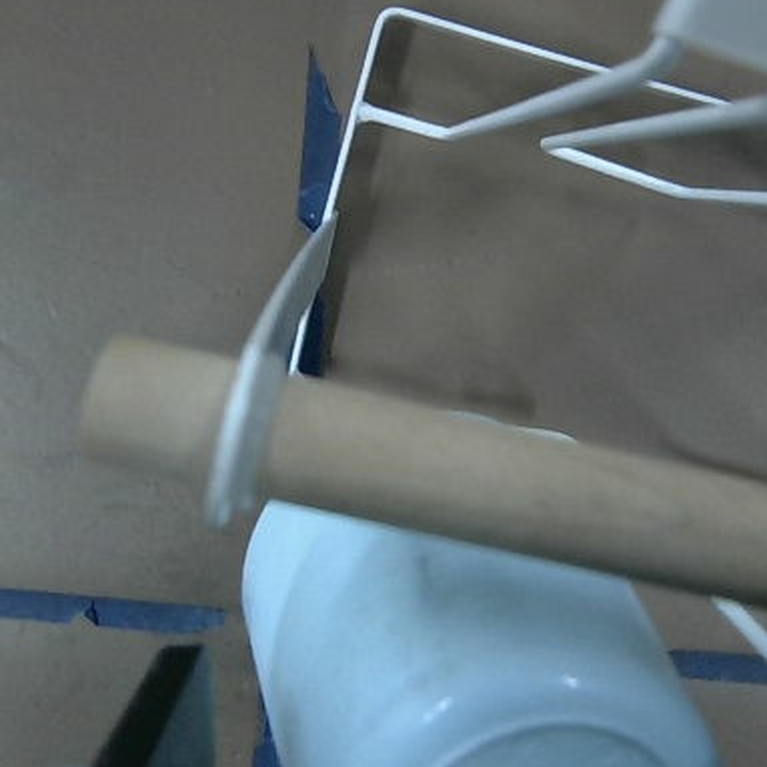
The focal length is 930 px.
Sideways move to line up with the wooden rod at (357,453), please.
Left 1.8 centimeters.
